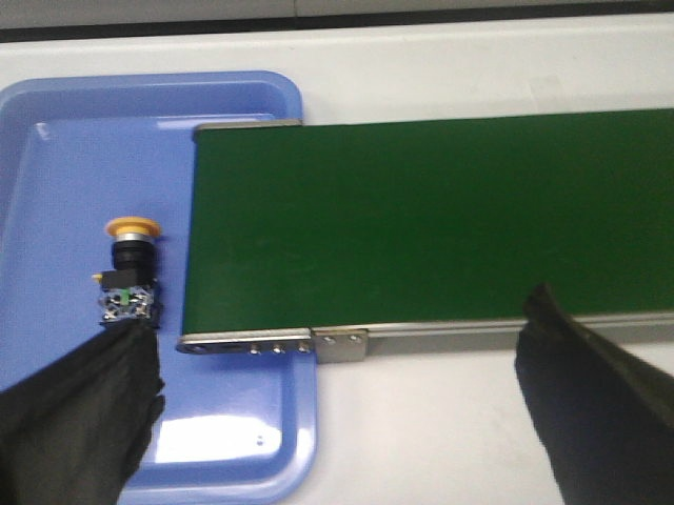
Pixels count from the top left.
How much distance lies between pixel (632, 283) and pixel (623, 59), point to point in mm? 276 mm.
Report the depth value at pixel (533, 196). (in mm) 340 mm.
Pixel (73, 413) to pixel (70, 20), how far in mm? 514 mm.
